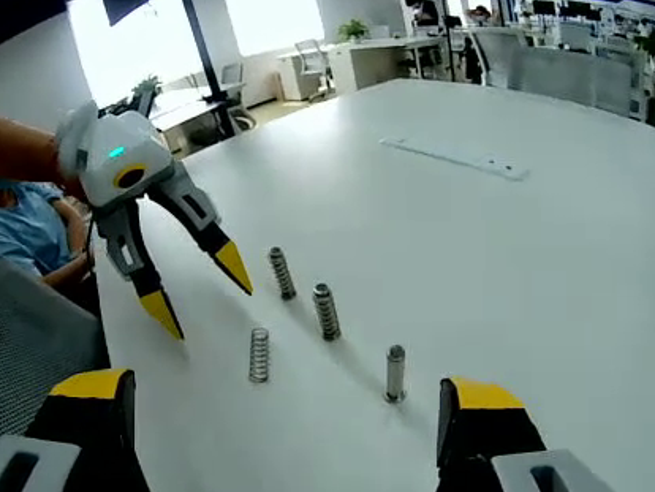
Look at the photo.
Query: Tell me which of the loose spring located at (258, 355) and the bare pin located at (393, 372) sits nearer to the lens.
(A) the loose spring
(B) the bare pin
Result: B
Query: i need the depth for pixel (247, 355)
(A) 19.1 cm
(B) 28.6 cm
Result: B
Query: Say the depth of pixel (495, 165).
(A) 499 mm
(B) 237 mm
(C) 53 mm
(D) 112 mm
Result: A
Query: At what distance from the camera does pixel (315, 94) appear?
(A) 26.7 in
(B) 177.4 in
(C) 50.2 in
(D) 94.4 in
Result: B
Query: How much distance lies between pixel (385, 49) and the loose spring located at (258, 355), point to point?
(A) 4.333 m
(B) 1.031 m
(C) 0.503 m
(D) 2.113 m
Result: A
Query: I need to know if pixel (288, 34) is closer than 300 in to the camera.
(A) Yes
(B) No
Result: A
